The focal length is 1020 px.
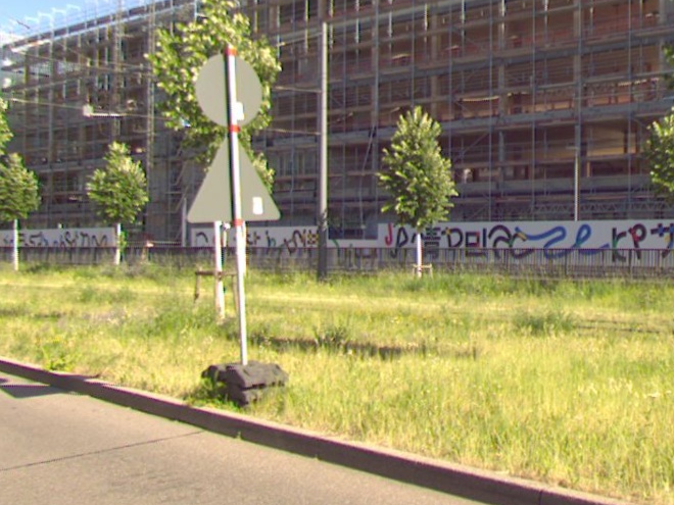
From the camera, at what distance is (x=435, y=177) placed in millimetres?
34023

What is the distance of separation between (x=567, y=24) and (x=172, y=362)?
56416 millimetres

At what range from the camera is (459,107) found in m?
71.7

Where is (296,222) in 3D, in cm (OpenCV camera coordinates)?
(-251, -206, 7191)

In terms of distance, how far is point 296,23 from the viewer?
79.8 meters

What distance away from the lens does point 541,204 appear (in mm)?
55918

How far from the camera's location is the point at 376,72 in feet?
208

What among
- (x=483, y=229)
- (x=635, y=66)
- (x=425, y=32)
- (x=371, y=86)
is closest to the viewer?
(x=483, y=229)

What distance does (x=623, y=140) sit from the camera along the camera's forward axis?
2257 inches

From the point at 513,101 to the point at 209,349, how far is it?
5751 centimetres

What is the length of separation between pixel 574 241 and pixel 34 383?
37585 millimetres

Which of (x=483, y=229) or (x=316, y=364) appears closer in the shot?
(x=316, y=364)

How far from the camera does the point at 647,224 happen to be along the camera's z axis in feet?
140

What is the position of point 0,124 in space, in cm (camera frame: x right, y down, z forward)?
(-781, -298, 2563)

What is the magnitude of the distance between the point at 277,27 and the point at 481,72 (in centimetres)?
2352

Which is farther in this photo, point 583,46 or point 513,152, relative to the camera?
point 513,152

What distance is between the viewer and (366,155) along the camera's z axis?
73.2 m

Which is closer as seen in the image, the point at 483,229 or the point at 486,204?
the point at 483,229

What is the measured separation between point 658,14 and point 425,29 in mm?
16043

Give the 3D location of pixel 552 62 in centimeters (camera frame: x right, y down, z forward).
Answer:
(1224, -1043, 5601)

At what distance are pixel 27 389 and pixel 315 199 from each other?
187ft

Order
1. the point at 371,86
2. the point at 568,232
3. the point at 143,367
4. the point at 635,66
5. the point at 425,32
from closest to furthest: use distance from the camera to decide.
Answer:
1. the point at 143,367
2. the point at 568,232
3. the point at 635,66
4. the point at 425,32
5. the point at 371,86

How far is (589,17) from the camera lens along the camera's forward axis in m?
52.4
